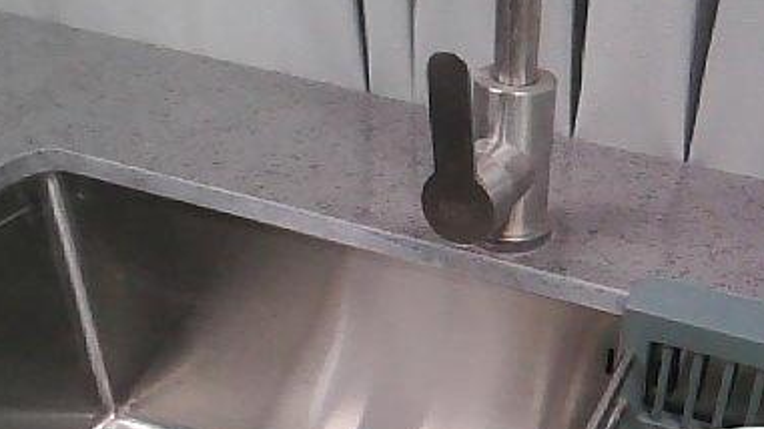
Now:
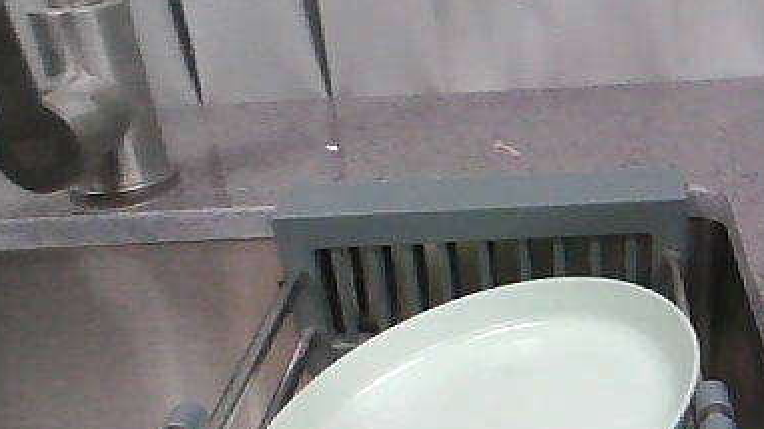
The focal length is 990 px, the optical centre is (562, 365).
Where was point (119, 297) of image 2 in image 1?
[474, 323]
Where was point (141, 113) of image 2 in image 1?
[538, 179]
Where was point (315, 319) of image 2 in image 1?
[632, 393]
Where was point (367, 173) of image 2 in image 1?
[710, 272]
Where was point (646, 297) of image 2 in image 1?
out of view
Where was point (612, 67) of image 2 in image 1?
out of view
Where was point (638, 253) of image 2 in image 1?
out of view
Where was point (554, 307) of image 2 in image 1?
out of view
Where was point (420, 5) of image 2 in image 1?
out of view
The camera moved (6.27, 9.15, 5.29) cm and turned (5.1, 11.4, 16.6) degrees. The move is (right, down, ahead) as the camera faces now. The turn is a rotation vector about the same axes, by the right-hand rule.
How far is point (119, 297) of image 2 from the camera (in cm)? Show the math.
Match in image 1: (474, 323)
Lens distortion: small
With the camera's turn undone = (474, 323) rotated by (-5.1, -11.4, -16.6) degrees = (276, 468)
Disparity in y = 468 - 297 = 171 px
Pixels from centre = 468 - 365 = 103 px
Depth = (focal length * move down - pixels from centre * move ahead) / disparity = (990 * 9.15 - 103 * 5.29) / 171 = (9058.5 - 544.87) / 171 = 8513.63 / 171 = 49.8 cm
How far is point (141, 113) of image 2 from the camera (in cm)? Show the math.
Match in image 1: (538, 179)
Lens distortion: small
With the camera's turn undone = (538, 179) rotated by (-5.1, -11.4, -16.6) degrees = (300, 307)
Disparity in y = 307 - 113 = 194 px
Pixels from centre = 307 - 365 = -58 px
Depth = (focal length * move down - pixels from centre * move ahead) / disparity = (990 * 9.15 - (-58) * 5.29) / 194 = (9058.5 - (-306.82)) / 194 = 9365.32 / 194 = 48.3 cm
